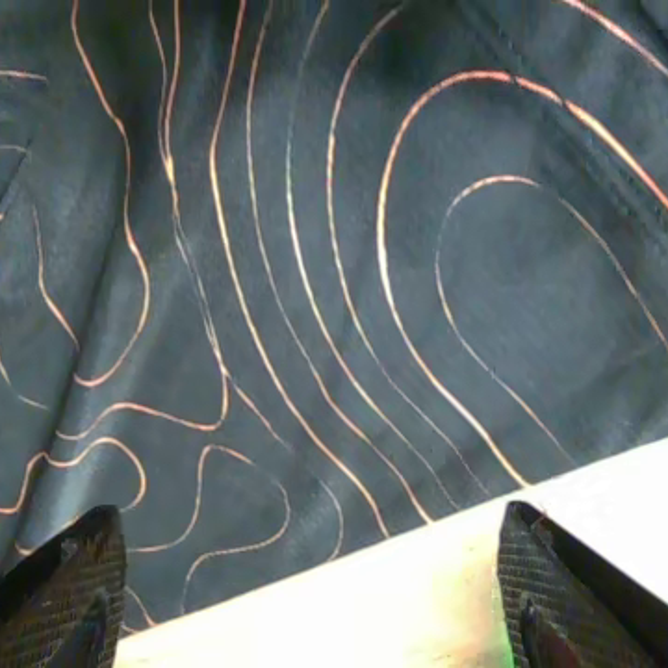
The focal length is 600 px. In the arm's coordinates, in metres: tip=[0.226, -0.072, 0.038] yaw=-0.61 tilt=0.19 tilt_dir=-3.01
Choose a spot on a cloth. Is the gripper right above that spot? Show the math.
Cloth: at (262, 269)
Where the gripper would land: (341, 362)
Error right in the image ≈ -0.018 m
Error up in the image ≈ 0.022 m
Image right, in the arm's axes = (cos(yaw), sin(yaw)) = (cos(-0.61), sin(-0.61)) = (0.820, -0.573)
Image up, in the arm's axes = (-sin(yaw), cos(yaw)) = (0.573, 0.820)
Move = error right · image right + error up · image up = -0.018 · (0.820, -0.573) + 0.022 · (0.573, 0.820) = (-0.002, 0.028) m
Target = tip + move = (0.226, -0.072) + (-0.002, 0.028) = (0.224, -0.044) m
Distance to move = √((-0.002)² + 0.028²) = 0.028 m
Lined up (within 0.02 m)? 0.028 ≥ 0.02, so no
